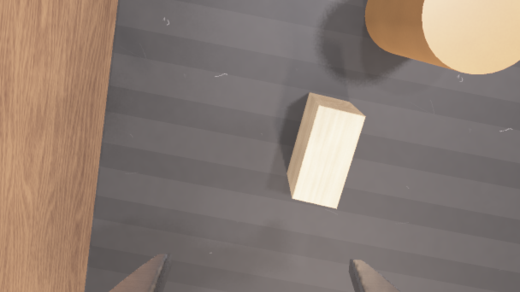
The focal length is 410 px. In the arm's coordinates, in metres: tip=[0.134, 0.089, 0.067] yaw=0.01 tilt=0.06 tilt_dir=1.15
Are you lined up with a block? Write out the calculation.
Block: pixel (324, 149)
Where the gripper would land: (258, 184)
Offset right in the picture ≈ 0.035 m
Offset up in the picture ≈ 0.038 m
Picture right, in the arm's axes = (cos(yaw), sin(yaw)) = (cos(0.01), sin(0.01)) = (1.000, 0.010)
Picture up, in the arm's axes = (-sin(yaw), cos(yaw)) = (-0.010, 1.000)
Move = offset right · picture right + offset up · picture up = 0.035 · (1.000, 0.010) + 0.038 · (-0.010, 1.000) = (0.035, 0.038) m
Goal = tip + move = (0.134, 0.089) + (0.035, 0.038) = (0.169, 0.127) m
Distance to move = √(0.035² + 0.038²) = 0.052 m
Lined up (within 0.02 m)? 0.052 ≥ 0.02, so no
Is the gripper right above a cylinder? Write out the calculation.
Cylinder: pixel (452, 11)
Where the gripper would land: (258, 184)
Offset right in the picture ≈ 0.074 m
Offset up in the picture ≈ 0.111 m
Picture right, in the arm's axes = (cos(yaw), sin(yaw)) = (cos(0.01), sin(0.01)) = (1.000, 0.010)
Picture up, in the arm's axes = (-sin(yaw), cos(yaw)) = (-0.010, 1.000)
Move = offset right · picture right + offset up · picture up = 0.074 · (1.000, 0.010) + 0.111 · (-0.010, 1.000) = (0.073, 0.112) m
Goal = tip + move = (0.134, 0.089) + (0.073, 0.112) = (0.207, 0.201) m
Distance to move = √(0.073² + 0.112²) = 0.134 m
Lined up (within 0.02 m)? 0.134 ≥ 0.02, so no
